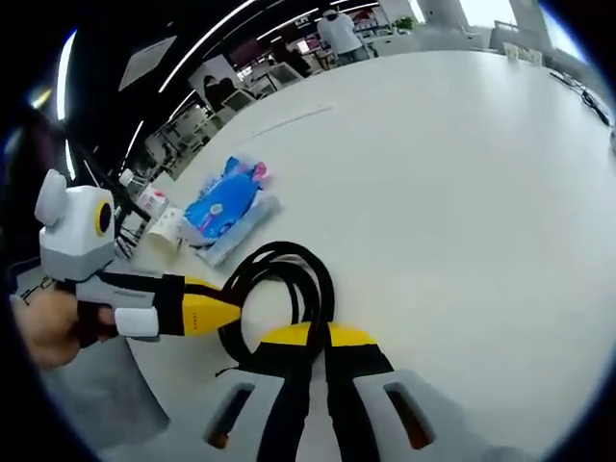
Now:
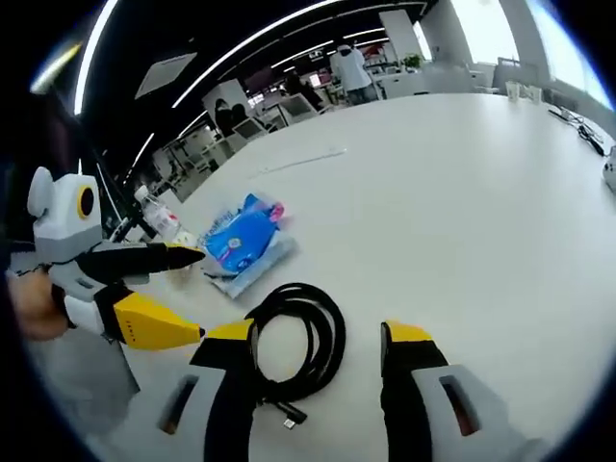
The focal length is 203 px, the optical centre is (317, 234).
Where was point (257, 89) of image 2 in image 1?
[245, 62]
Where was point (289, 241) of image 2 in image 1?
[270, 199]
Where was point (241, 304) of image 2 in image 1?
[222, 271]
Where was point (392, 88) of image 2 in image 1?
[384, 49]
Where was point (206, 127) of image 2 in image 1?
[196, 106]
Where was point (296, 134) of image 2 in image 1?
[283, 97]
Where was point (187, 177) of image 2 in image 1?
[182, 158]
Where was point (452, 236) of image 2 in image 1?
[452, 182]
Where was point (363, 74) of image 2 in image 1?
[353, 37]
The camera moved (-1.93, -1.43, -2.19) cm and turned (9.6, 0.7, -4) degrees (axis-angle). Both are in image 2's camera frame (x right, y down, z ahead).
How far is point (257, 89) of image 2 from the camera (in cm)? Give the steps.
In image 1: (245, 62)
Lens distortion: too large to triangulate
Depth ≈ 272.6 cm
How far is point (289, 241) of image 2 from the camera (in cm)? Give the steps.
In image 1: (270, 199)
Lens distortion: small
Without the rotation = (270, 199) rotated by (-9.6, -0.7, 4) degrees = (269, 230)
Shift in x = 269 - 289 = -20 px
Pixels from centre = 269 - 317 = -48 px
Depth = (focal length · move right - pixels from centre · move ahead) / shift = (203 · (-1.93) - (-48) · (-2.19)) / (-20) = (-391.79 - 105.12) / (-20) = -496.91 / (-20) = 24.8 cm
